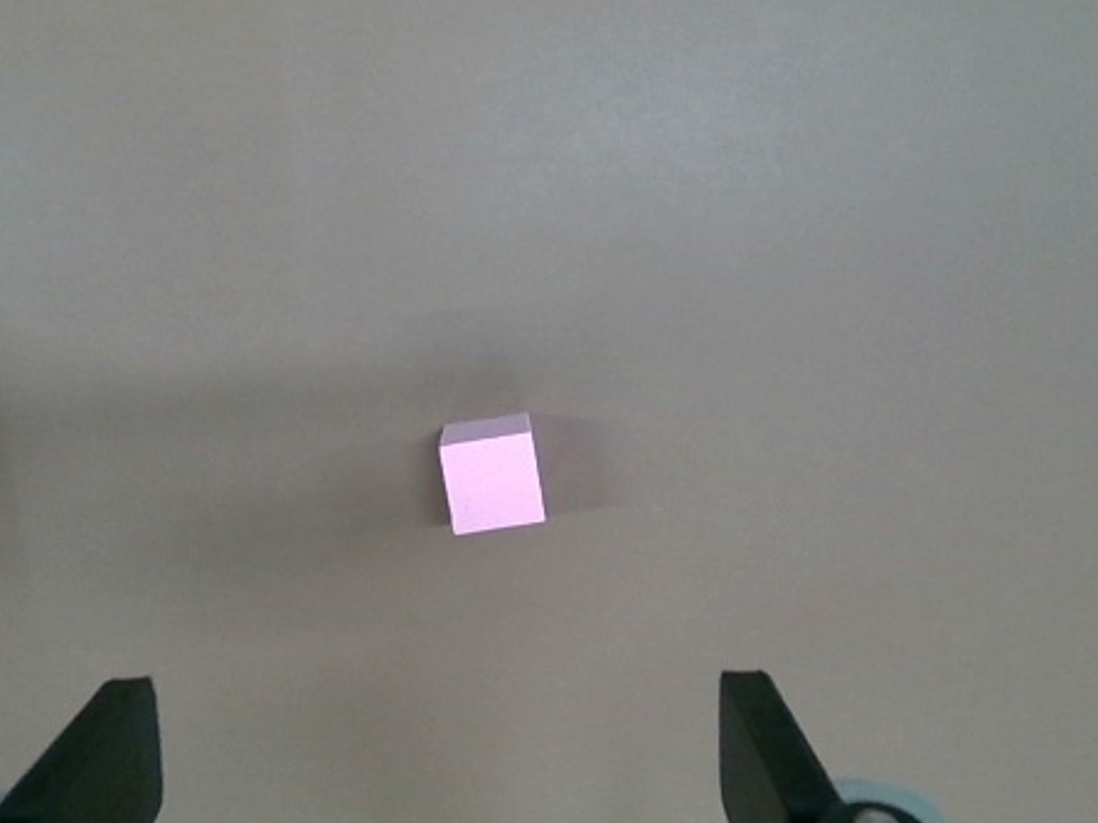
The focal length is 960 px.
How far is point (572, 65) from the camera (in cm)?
63.4
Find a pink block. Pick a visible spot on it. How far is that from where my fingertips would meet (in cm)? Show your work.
Where the fingertips would meet: pixel (440, 691), depth ≈ 16.4 cm
Pink block: pixel (488, 457), depth ≈ 60.9 cm
Forward = object depth - fingertip depth = 60.9 - 16.4 = 44.5 cm
Right of the fingertips ≈ 0.1 cm
Down from the fingertips ≈ 1.2 cm
Total distance = sqrt(forward^2 + right^2 + down^2) = sqrt(44.5^2 + 0.1^2 + 1.2^2) = 44.5 cm
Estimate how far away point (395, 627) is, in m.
0.69
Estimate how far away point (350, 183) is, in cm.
64.8
